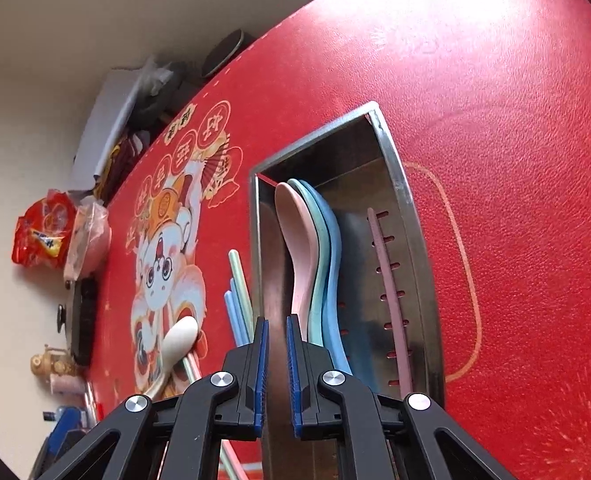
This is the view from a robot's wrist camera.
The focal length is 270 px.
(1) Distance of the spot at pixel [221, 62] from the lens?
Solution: Maybe 0.777 m.
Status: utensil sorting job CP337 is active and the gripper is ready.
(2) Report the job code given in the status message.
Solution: The job code is CP337.
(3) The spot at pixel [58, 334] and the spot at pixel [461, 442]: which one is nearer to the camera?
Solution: The spot at pixel [461, 442], by the look of it.
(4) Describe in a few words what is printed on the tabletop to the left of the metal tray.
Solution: A white cartoon animal with gold outlines
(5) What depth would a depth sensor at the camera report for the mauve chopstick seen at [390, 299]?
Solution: Close to 0.139 m.
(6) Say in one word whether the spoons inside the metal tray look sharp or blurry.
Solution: Sharp
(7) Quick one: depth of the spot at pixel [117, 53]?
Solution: Estimated at 0.778 m.
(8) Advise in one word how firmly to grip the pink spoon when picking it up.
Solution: Gently
